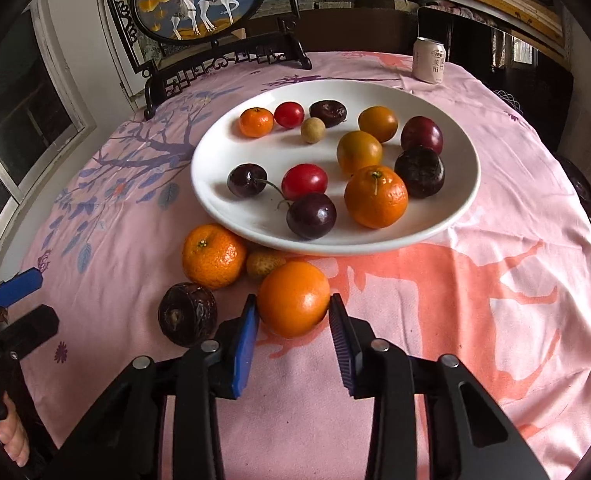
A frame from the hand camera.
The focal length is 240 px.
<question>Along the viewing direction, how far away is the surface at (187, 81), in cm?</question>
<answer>44.2 centimetres</answer>
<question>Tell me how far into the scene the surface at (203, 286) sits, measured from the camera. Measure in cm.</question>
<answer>13.9 centimetres</answer>
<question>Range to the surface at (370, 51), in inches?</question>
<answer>32.1 inches</answer>
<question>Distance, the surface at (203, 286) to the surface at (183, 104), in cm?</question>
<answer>44.3 centimetres</answer>
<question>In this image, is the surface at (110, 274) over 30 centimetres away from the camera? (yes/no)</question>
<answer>no</answer>
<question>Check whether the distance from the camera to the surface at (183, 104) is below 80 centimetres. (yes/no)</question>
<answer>yes</answer>
